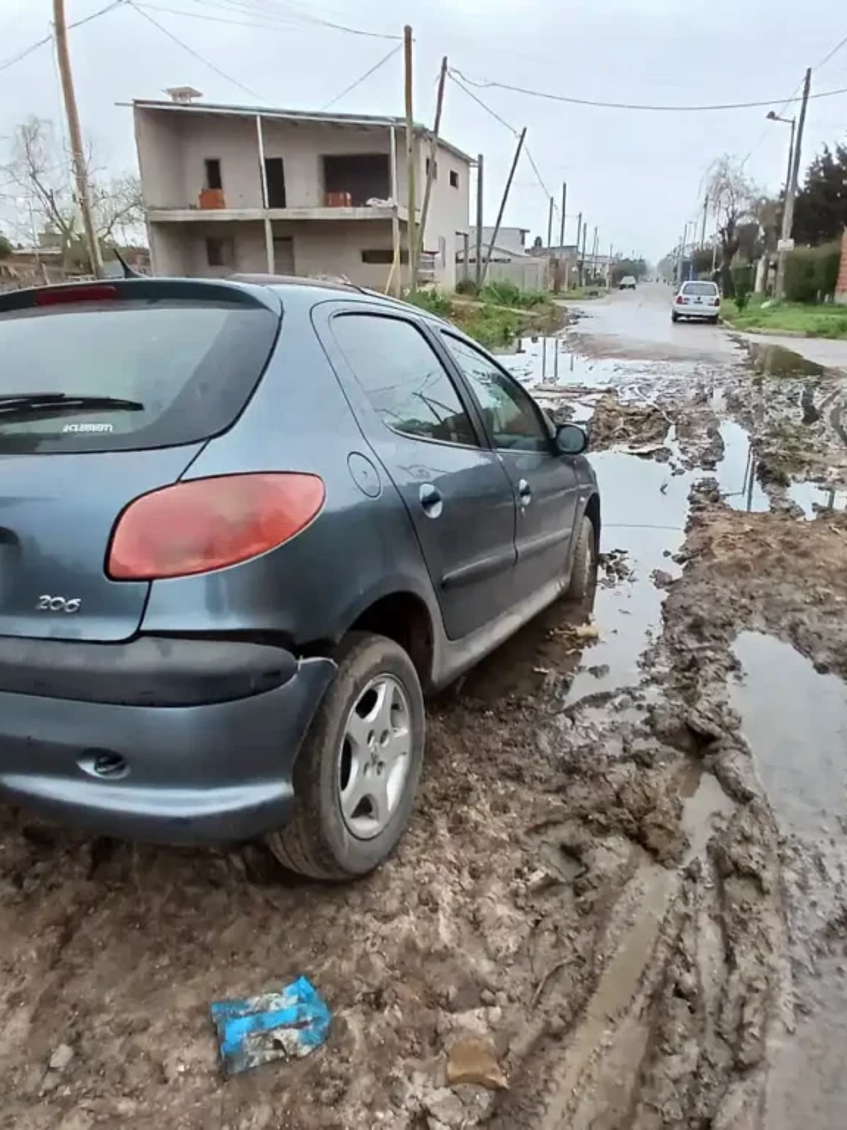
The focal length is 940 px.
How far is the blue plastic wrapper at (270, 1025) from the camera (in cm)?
222.2
